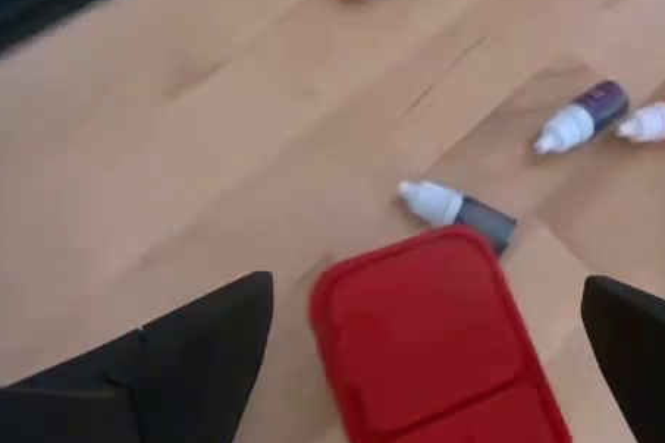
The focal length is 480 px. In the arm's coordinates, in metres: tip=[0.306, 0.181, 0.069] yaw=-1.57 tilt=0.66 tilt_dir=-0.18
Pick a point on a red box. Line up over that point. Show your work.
Red box: at (436, 349)
Where the gripper would land: (436, 291)
Error right in the image ≈ 0.000 m
Error up in the image ≈ -0.013 m
Image right, in the arm's axes = (cos(yaw), sin(yaw)) = (cos(-1.57), sin(-1.57)) = (0.001, -1.000)
Image up, in the arm's axes = (-sin(yaw), cos(yaw)) = (1.000, 0.001)
Move = error right × image right + error up × image up = 0.000 × (0.001, -1.000) + (-0.013) × (1.000, 0.001) = (-0.013, 0.000) m
Target = tip + move = (0.306, 0.181) + (-0.013, 0.000) = (0.293, 0.181) m
Distance to move = √((-0.013)² + 0.000²) = 0.013 m
Already lined up (within 0.02 m)? 0.013 < 0.02, so yes
